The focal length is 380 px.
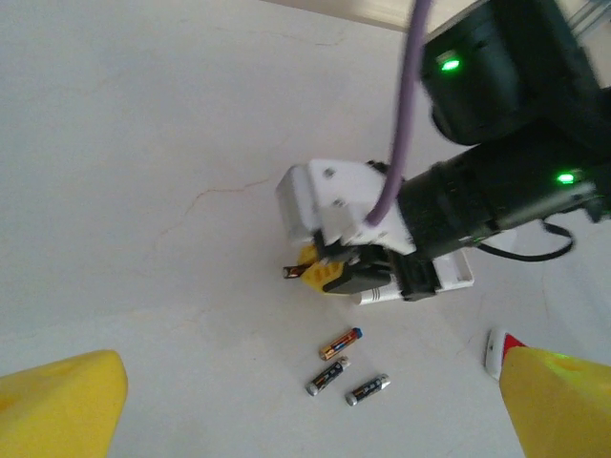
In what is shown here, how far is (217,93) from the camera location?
39.1 centimetres

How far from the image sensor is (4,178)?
0.894 ft

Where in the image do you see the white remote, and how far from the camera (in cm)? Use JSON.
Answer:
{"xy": [449, 272], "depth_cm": 39.5}

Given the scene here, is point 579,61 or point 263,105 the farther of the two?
point 263,105

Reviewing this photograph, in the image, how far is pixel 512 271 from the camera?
457 millimetres

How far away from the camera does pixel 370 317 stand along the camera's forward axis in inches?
13.66

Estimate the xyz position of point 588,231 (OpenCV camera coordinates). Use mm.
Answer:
(434, 5, 571)

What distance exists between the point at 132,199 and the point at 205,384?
6.14 inches

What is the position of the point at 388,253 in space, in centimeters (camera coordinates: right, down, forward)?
(5.2, 1.6, 24.0)

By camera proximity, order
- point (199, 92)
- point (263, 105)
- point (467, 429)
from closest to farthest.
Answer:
point (467, 429)
point (199, 92)
point (263, 105)

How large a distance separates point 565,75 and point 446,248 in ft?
0.363

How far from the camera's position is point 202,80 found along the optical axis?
391 mm

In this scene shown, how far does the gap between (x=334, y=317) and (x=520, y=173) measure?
19.2cm

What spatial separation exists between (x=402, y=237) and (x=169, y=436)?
199mm

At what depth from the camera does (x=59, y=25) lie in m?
0.351

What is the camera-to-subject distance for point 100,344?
25.2cm

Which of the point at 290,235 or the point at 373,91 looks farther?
the point at 373,91

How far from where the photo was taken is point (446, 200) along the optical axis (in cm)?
22.6
